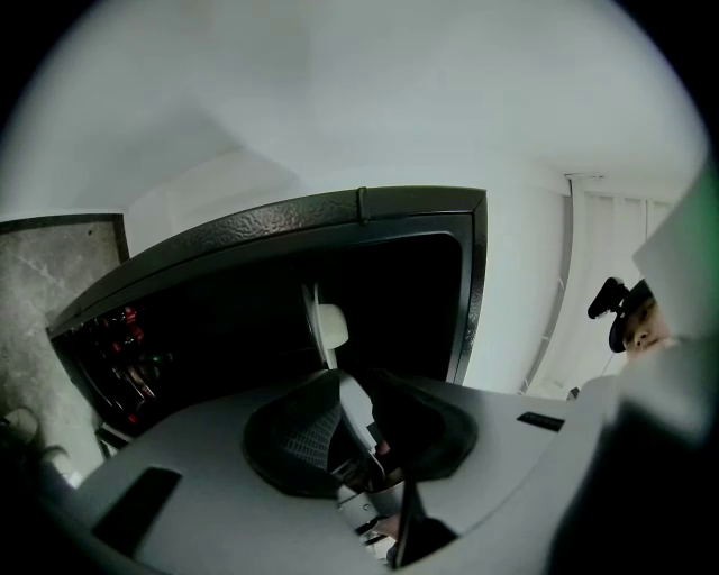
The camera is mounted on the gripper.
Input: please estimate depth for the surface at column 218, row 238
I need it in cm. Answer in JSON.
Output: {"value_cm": 8.3}
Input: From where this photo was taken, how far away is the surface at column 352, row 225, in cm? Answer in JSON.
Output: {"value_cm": 9.7}
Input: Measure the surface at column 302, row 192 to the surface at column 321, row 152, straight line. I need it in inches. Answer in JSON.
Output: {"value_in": 5.0}
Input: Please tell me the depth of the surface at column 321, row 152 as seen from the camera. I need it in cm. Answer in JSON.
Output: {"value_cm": 39.1}
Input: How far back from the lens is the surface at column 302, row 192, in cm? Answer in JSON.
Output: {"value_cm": 42.4}
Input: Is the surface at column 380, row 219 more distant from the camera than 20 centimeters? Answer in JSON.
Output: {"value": false}
